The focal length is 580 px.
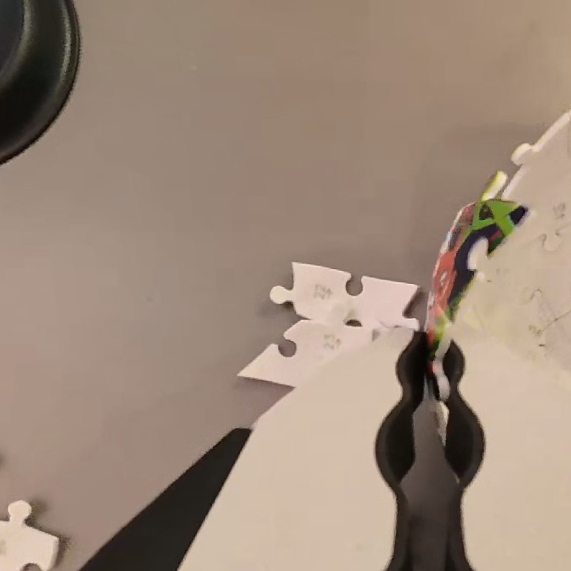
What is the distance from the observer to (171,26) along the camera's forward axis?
217 mm

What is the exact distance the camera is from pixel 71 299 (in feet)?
0.647

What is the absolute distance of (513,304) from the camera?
0.152m

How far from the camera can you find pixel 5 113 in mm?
205

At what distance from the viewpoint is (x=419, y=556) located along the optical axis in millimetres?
167

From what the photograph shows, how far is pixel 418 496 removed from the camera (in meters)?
0.172

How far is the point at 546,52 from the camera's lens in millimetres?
207

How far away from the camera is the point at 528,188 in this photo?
14.3 cm
